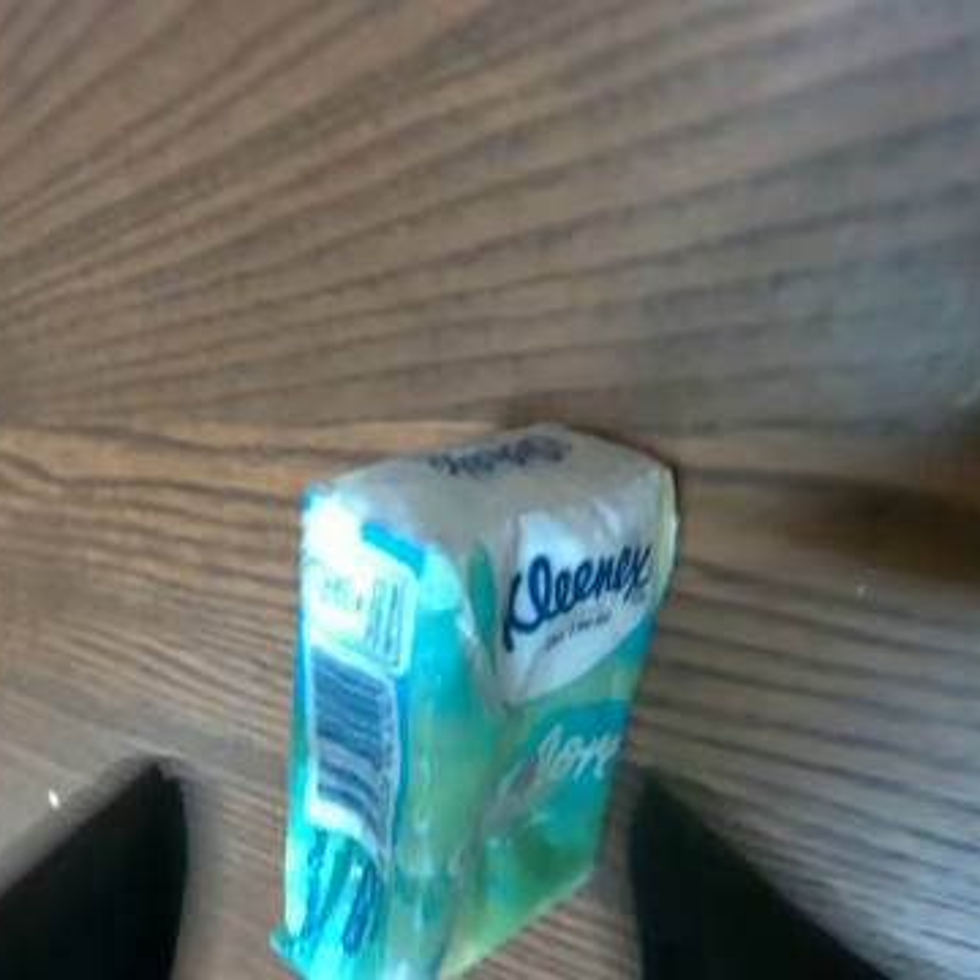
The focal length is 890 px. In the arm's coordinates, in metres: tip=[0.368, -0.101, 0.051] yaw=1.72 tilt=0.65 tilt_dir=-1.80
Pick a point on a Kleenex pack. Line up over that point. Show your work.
Kleenex pack: pixel (485, 545)
Going straight down, the gripper lands at: (407, 792)
Error right in the picture ~ 0.005 m
Error up in the picture ~ 0.028 m
Picture right, in the arm's axes = (cos(yaw), sin(yaw)) = (cos(1.72), sin(1.72)) = (-0.149, 0.989)
Picture up, in the arm's axes = (-sin(yaw), cos(yaw)) = (-0.989, -0.149)
Move = error right * picture right + error up * picture up = 0.005 * (-0.149, 0.989) + 0.028 * (-0.989, -0.149) = (-0.028, 0.001) m
New position = tip + move = (0.368, -0.101) + (-0.028, 0.001) = (0.340, -0.100) m
Length of the move = sqrt((-0.028)**2 + 0.001**2) = 0.028 m
Lined up before the move (within 0.02 m)? 0.028 >= 0.02, so no
